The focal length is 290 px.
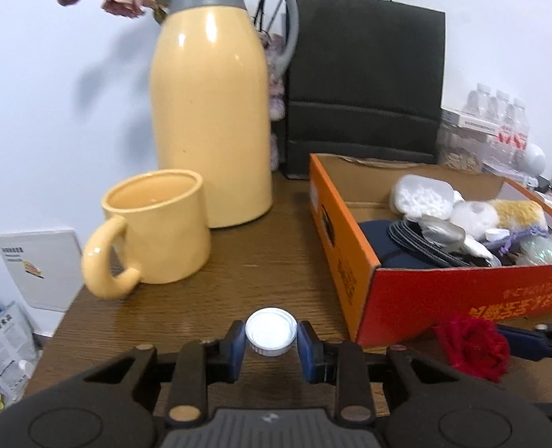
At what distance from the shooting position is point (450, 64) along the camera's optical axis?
46.2cm

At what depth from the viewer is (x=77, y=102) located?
49.6 cm

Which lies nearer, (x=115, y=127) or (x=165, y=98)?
(x=165, y=98)

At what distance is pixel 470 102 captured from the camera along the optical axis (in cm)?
48.7

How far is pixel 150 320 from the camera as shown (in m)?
0.21

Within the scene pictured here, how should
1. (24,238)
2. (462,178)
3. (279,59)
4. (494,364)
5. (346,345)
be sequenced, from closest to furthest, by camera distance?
(346,345) < (494,364) < (279,59) < (462,178) < (24,238)

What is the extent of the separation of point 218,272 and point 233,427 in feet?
0.70

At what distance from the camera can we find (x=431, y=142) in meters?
0.43

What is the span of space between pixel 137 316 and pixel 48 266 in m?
0.77

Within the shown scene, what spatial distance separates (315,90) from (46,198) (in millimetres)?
706

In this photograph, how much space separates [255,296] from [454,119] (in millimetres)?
405

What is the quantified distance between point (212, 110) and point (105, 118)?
0.41 metres

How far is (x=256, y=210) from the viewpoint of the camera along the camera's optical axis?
0.34 metres

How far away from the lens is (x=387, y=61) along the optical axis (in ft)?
1.26

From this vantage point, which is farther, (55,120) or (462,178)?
(55,120)

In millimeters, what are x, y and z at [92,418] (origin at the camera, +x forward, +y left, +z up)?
(45, 42, -42)

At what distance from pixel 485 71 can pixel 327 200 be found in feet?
1.87

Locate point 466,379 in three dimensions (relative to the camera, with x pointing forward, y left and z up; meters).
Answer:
(0.062, -0.056, -0.043)

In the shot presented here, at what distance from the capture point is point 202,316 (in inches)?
8.33

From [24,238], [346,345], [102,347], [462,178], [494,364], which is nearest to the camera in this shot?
[346,345]

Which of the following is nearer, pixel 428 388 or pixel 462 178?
pixel 428 388

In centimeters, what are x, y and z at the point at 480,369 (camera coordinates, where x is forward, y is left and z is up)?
(12.3, -12.2, -8.0)

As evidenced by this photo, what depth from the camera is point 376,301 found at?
15.9 cm
